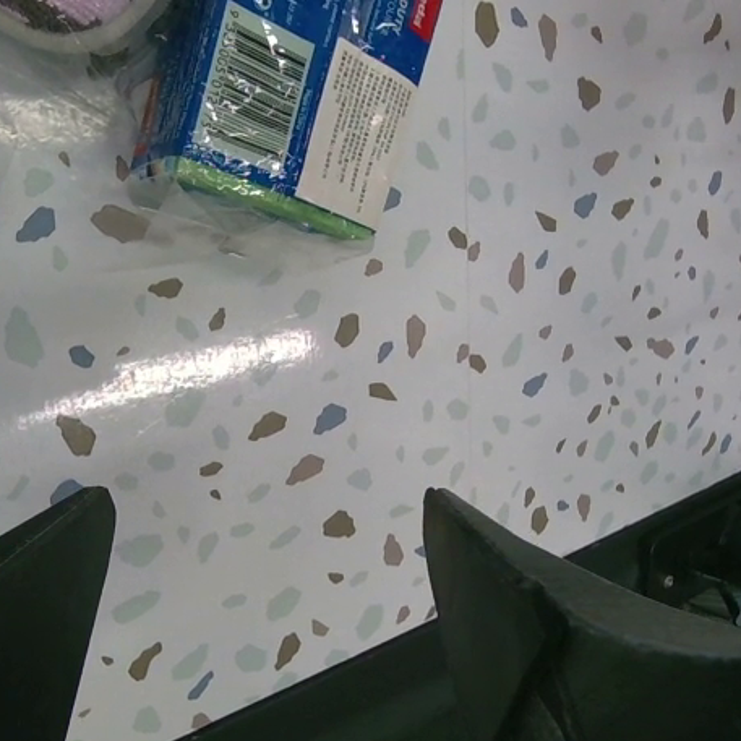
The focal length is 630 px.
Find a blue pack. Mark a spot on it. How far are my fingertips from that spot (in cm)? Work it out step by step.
Where the fingertips would meet: at (265, 498), depth ≈ 14.8 cm
Blue pack: at (281, 98), depth ≈ 18.5 cm
Forward = object depth - fingertip depth = 18.5 - 14.8 = 3.7 cm
Right of the fingertips ≈ 0.3 cm
Down from the fingertips ≈ -11.2 cm
Distance = √(forward² + right² + down²) = √(3.7² + 0.3² + (-11.2)²) = 11.8 cm
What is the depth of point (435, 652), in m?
0.366
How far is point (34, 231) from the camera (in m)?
0.221
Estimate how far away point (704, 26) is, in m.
0.359
